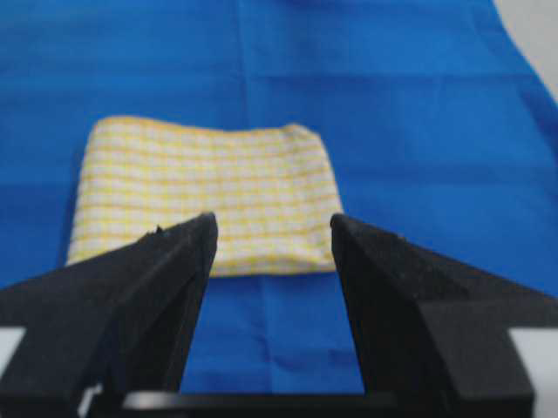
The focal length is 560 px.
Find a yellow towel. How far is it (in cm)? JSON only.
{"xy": [152, 173], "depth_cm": 41.7}
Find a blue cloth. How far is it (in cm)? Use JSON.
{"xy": [434, 119], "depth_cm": 49.8}
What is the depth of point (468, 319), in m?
0.09
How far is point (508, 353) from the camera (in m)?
0.09
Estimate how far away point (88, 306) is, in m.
0.09
